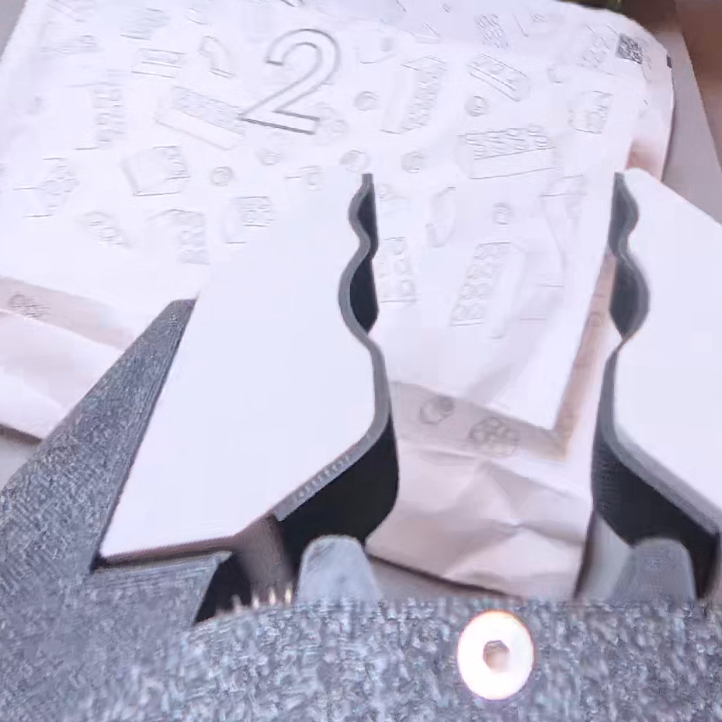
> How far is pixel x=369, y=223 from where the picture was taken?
As far as I can tell, pixel x=369, y=223 is 4.7 inches from the camera.
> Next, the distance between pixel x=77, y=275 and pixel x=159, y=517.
The actual distance between pixel x=77, y=275 and pixel x=159, y=517 is close to 7.0 inches.
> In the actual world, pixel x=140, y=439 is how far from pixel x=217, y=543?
The real-world distance between pixel x=140, y=439 and pixel x=217, y=543 is approximately 0.7 inches.
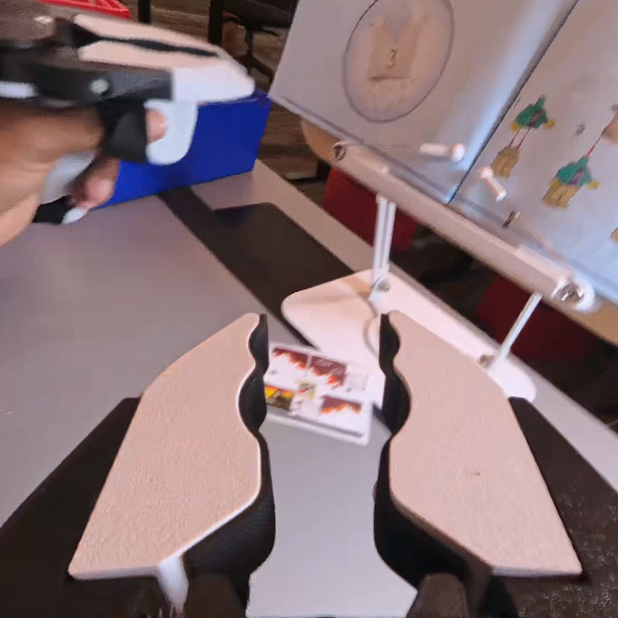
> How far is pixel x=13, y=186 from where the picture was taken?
As far as I can tell, pixel x=13, y=186 is 9.5 inches from the camera.
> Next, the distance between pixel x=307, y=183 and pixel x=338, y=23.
The actual distance between pixel x=307, y=183 and pixel x=338, y=23 is close to 90.0 inches.
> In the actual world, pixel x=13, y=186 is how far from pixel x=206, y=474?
The real-world distance between pixel x=13, y=186 and pixel x=206, y=474 is approximately 9.1 inches.
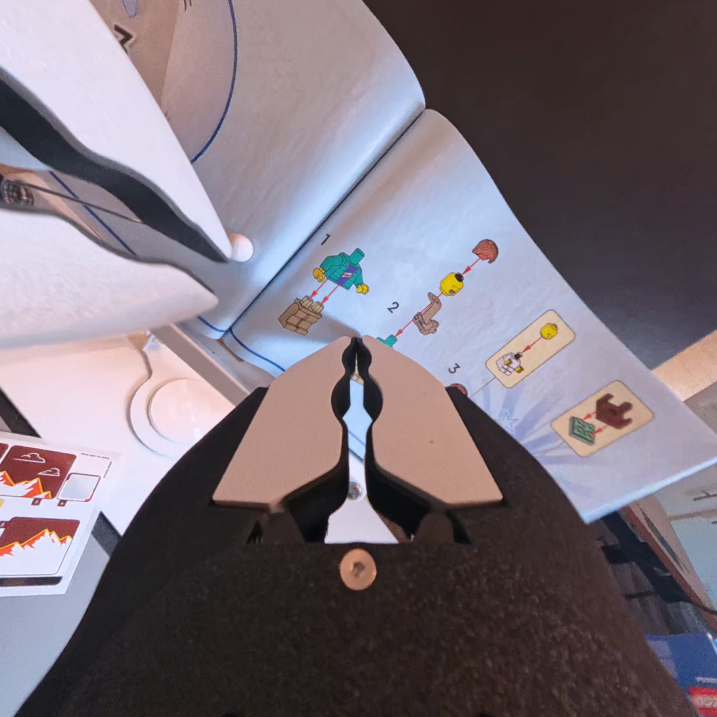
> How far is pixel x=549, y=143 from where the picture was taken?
As far as I can tell, pixel x=549, y=143 is 4.1 inches from the camera.
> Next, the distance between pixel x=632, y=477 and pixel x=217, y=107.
The actual distance between pixel x=632, y=477 and pixel x=217, y=107 is close to 8.7 inches.
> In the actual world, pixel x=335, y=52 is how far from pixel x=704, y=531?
The real-world distance between pixel x=335, y=52 and pixel x=704, y=531 is approximately 230.5 inches.
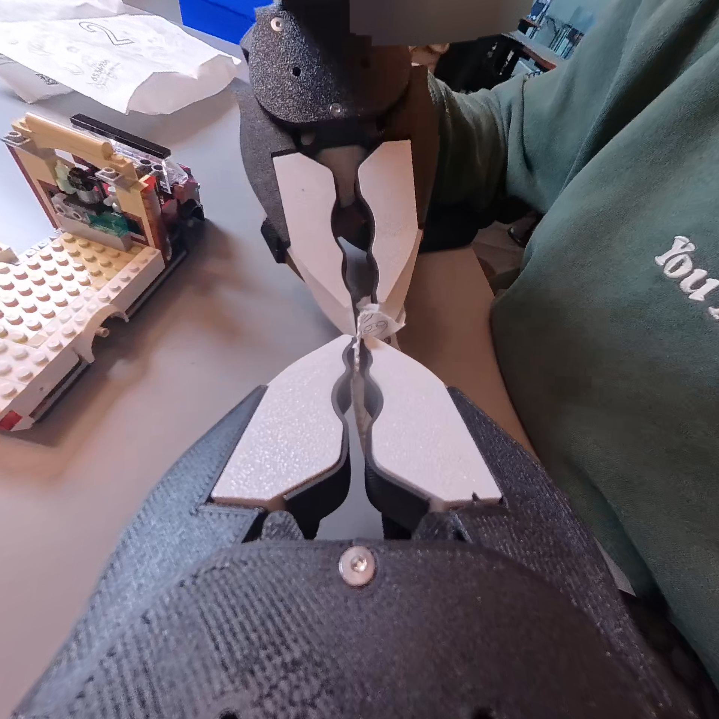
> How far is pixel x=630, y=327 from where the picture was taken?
As far as I can tell, pixel x=630, y=327 is 7.0 inches from the camera.
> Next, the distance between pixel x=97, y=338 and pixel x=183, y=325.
The actual distance between pixel x=97, y=338 and pixel x=183, y=325 is close to 1.6 inches.
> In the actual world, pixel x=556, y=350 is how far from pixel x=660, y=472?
The real-world distance between pixel x=556, y=350 and pixel x=660, y=472 is approximately 3.4 inches.
